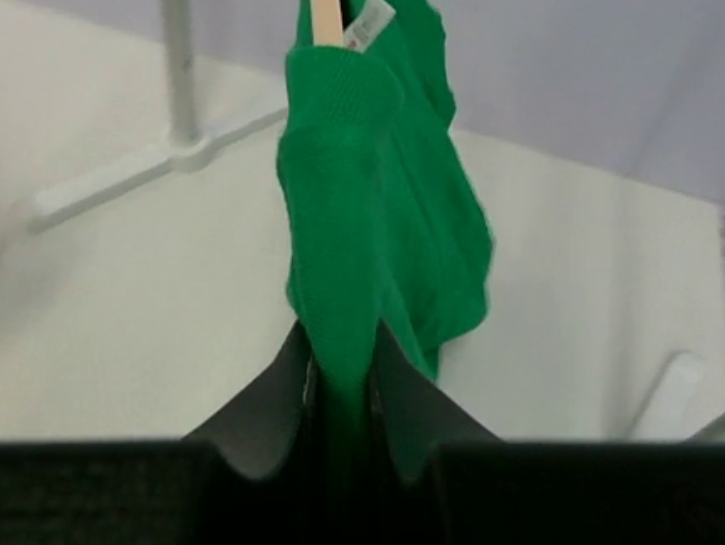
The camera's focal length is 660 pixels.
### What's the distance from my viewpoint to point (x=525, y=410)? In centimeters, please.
61.2 centimeters from the camera.

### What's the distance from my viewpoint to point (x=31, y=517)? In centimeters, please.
3.2 centimeters from the camera.

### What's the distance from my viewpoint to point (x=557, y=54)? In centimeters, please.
67.9 centimeters from the camera.

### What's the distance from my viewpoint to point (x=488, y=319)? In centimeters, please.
65.7 centimeters from the camera.

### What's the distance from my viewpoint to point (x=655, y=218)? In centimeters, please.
75.7 centimeters from the camera.

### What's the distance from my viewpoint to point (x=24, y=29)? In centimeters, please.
78.0 centimeters from the camera.

